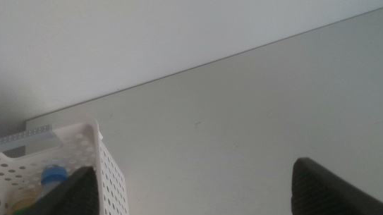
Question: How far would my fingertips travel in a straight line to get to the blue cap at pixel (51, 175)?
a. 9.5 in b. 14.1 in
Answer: b

